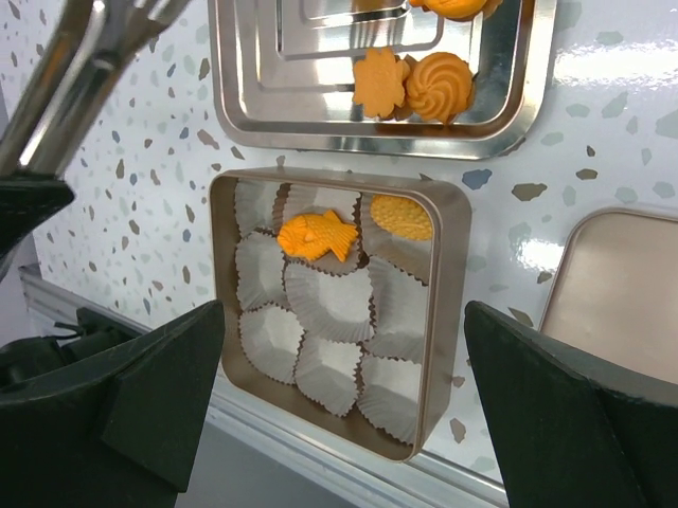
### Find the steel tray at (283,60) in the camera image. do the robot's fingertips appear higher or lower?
In the camera image, the robot's fingertips appear lower than the steel tray at (283,60).

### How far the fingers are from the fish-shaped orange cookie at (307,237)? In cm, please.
I estimate 16.7 centimetres.

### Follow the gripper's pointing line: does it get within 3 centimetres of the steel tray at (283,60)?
No.

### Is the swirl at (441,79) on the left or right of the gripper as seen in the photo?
I'd say right.

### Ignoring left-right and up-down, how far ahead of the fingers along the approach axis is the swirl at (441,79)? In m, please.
0.158 metres along the approach axis.

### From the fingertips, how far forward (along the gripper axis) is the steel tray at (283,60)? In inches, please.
Something like 9.4 inches.

